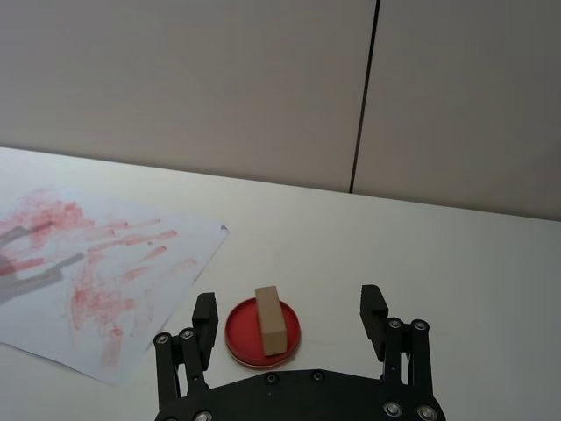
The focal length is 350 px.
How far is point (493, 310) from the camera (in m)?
0.324
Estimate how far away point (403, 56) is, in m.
0.364
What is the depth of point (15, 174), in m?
0.514
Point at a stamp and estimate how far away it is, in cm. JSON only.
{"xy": [271, 319], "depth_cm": 26.4}
